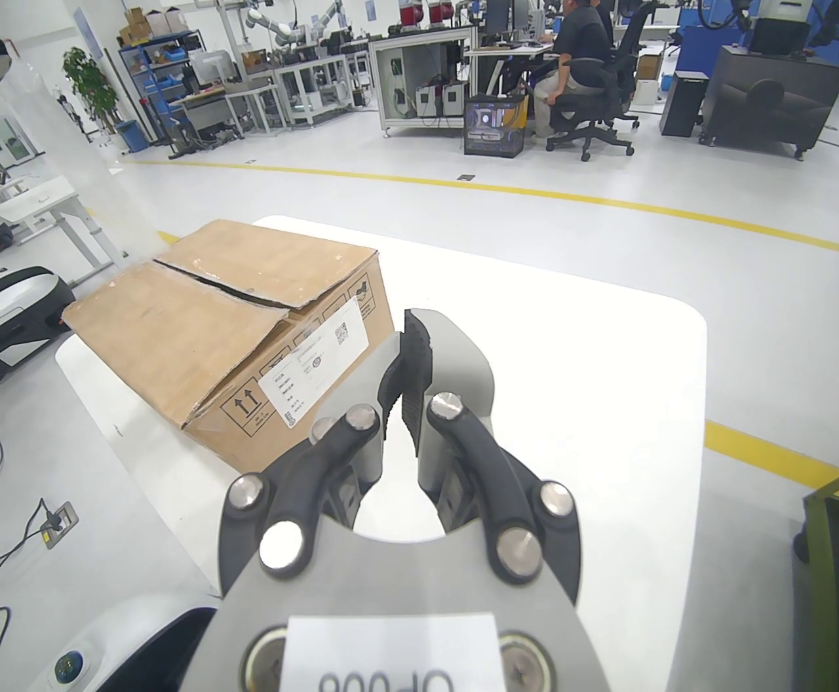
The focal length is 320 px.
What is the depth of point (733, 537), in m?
0.684
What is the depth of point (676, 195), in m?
1.825
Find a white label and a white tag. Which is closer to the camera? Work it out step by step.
White label: pixel (315, 362), depth ≈ 31.3 cm
White tag: pixel (392, 639), depth ≈ 4.7 cm
Compare the depths: 4.7 < 31.3
Closer: white tag
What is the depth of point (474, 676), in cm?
4.3
